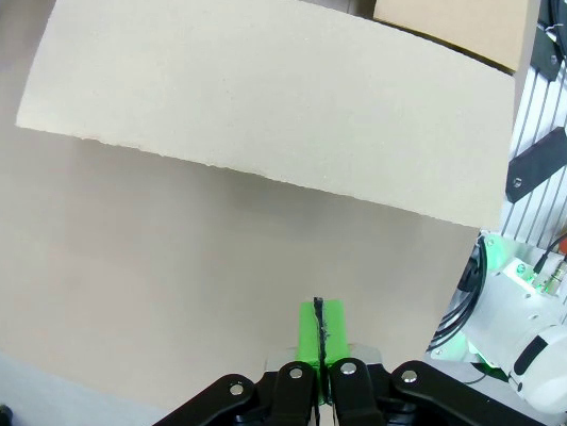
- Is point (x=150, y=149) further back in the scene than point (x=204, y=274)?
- no
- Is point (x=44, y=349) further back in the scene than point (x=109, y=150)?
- yes
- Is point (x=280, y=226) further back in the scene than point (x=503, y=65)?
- yes
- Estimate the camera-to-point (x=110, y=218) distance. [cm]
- 37 cm
